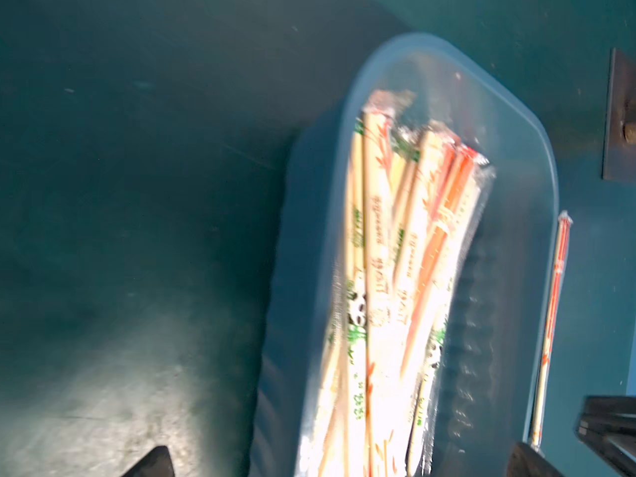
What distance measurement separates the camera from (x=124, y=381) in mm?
137

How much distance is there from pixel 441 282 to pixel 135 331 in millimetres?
161

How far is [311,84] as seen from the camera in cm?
16.8

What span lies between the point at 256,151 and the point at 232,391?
0.105 m

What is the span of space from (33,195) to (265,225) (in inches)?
3.24

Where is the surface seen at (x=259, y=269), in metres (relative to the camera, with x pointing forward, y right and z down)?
(0.162, -0.027, 0.014)

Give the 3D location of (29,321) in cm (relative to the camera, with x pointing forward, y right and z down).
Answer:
(12.1, -9.8, 2.6)

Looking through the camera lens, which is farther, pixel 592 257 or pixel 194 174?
pixel 592 257

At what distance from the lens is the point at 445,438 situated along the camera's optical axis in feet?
0.727

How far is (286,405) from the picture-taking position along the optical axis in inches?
4.80

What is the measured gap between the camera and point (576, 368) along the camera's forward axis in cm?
37.7

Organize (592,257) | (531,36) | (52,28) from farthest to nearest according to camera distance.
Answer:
(592,257) → (531,36) → (52,28)

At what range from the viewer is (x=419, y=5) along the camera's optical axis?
201mm

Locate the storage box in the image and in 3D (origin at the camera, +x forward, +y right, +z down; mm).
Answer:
[522, 225], at (196, 126, -7)

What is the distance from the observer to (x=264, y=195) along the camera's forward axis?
16.1cm

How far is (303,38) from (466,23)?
134 mm

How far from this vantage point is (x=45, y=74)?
0.389 feet

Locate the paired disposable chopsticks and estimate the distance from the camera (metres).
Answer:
(385, 297), 0.175 metres

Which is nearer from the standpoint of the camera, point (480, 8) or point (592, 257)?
point (480, 8)
